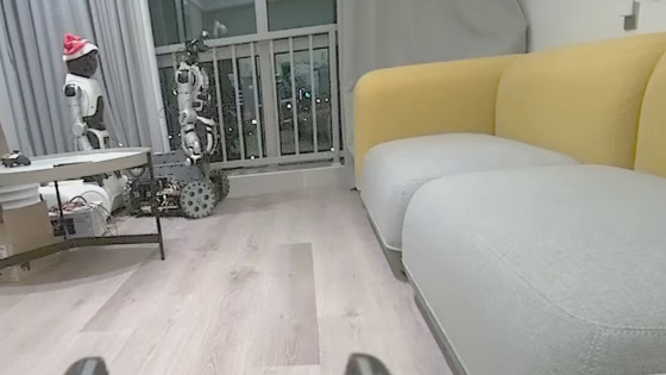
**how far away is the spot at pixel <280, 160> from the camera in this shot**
4.141 m

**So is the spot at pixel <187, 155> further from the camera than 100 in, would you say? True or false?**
true

